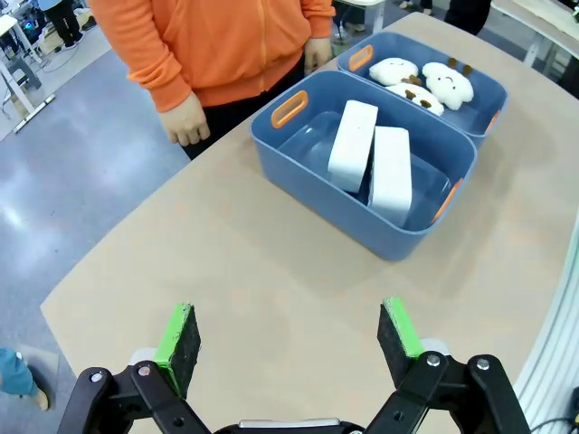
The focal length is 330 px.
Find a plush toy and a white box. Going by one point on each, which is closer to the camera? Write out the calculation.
Plush toy: at (393, 70), depth ≈ 54.1 cm
White box: at (353, 144), depth ≈ 41.8 cm
Comparison: 41.8 < 54.1
Answer: white box
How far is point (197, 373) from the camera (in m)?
0.362
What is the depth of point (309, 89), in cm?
49.8
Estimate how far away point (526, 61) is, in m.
1.298
